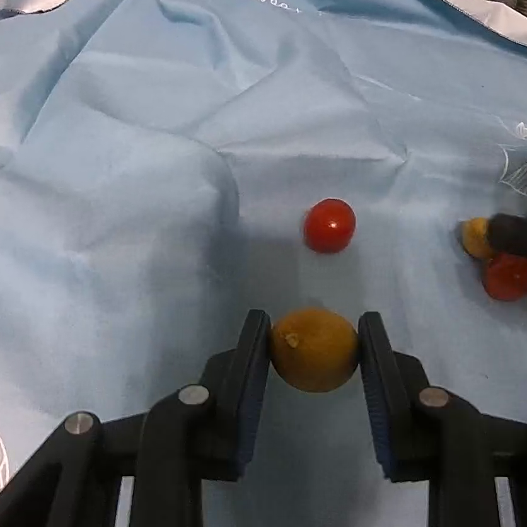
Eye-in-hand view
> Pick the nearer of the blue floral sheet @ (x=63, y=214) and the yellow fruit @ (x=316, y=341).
the yellow fruit
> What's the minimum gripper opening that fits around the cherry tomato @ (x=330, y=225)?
2.6 centimeters
